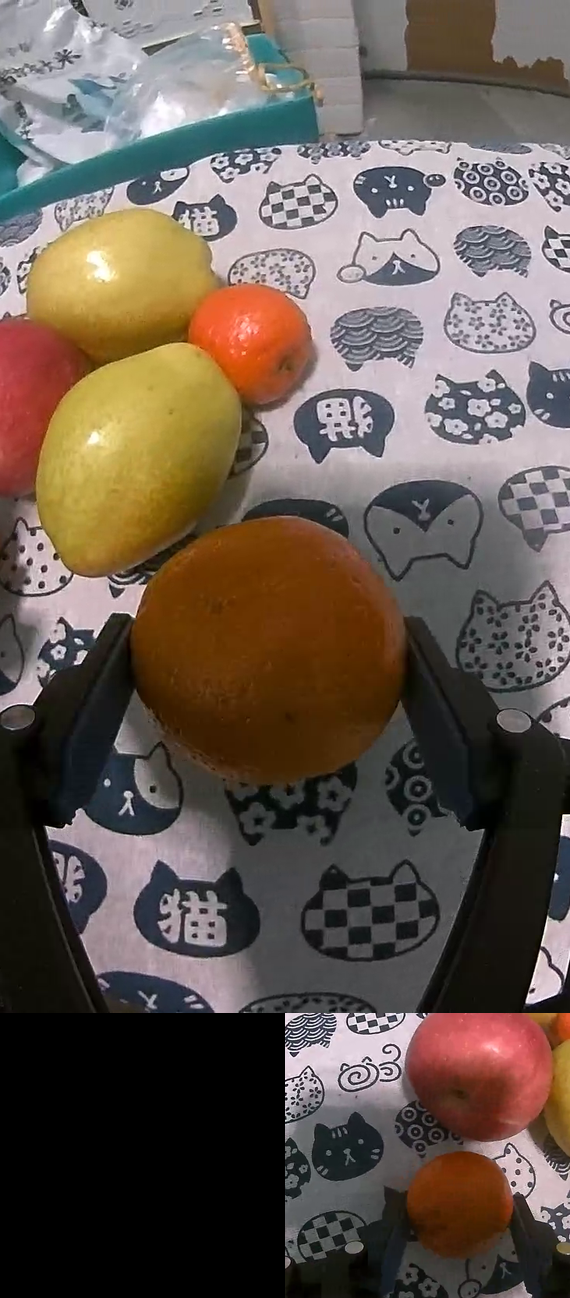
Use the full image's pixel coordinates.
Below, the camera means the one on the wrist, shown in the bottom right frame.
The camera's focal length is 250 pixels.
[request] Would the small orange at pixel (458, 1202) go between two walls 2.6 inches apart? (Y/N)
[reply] Y
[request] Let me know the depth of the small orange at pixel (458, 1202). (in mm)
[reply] 94 millimetres
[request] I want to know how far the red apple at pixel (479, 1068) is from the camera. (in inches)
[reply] 3.6 inches
